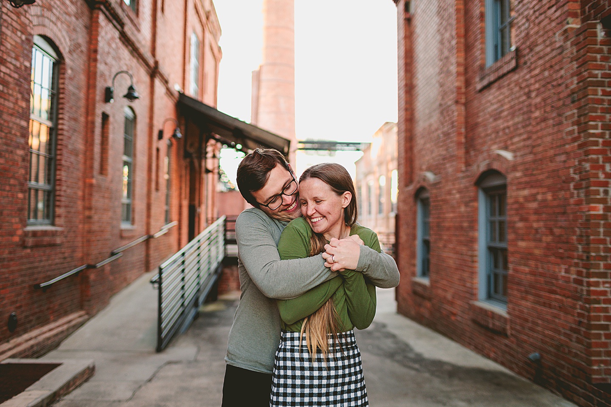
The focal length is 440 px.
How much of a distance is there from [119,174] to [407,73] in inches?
279

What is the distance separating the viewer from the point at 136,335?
690cm

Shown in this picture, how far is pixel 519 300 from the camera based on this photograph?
5.62 m

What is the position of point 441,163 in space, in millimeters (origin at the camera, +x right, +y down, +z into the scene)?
(2650, -773, 8500)

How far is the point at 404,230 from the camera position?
10.9 meters

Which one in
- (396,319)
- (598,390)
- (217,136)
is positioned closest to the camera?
(598,390)

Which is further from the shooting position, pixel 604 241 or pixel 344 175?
pixel 604 241

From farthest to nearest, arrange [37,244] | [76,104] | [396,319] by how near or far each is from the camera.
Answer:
[396,319] > [76,104] > [37,244]

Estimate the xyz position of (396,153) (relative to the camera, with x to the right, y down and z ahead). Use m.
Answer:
(5.73, -3.16, 27.45)

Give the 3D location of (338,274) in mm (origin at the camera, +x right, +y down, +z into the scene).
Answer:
(140, 300, 1853)

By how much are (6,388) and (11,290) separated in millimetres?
1556

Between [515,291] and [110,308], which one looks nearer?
[515,291]

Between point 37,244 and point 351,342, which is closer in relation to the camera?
point 351,342

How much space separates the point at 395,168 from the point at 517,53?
21973 millimetres

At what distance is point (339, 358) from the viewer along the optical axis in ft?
6.26

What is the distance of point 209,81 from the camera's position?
20.0m

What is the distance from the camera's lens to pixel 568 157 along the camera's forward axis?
15.4 ft

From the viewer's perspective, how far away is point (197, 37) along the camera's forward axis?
1677 cm

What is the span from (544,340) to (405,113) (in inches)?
270

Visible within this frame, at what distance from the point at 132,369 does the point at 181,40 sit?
11.2 meters

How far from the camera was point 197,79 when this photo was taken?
17.4m

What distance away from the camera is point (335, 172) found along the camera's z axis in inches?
79.0

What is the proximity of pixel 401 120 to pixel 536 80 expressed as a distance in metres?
5.77
